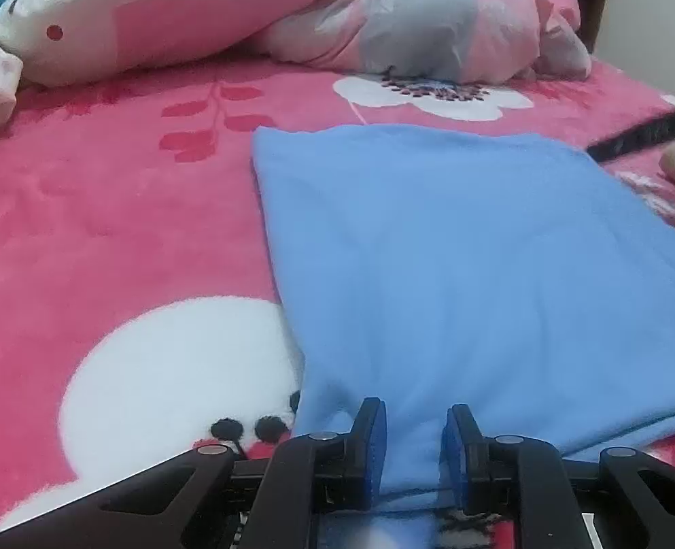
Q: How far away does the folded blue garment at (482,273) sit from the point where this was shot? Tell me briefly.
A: I'd say 22.7 centimeters.
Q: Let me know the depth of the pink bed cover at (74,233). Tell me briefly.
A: I'd say 26.7 centimeters.
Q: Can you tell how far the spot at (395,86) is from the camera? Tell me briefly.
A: About 55.7 centimeters from the camera.
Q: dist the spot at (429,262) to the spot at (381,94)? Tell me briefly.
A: Roughly 35.1 centimeters in a straight line.
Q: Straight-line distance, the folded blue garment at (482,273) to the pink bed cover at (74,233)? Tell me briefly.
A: The distance is about 22.2 centimeters.
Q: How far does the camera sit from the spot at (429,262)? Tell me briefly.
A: Roughly 23.3 centimeters from the viewpoint.
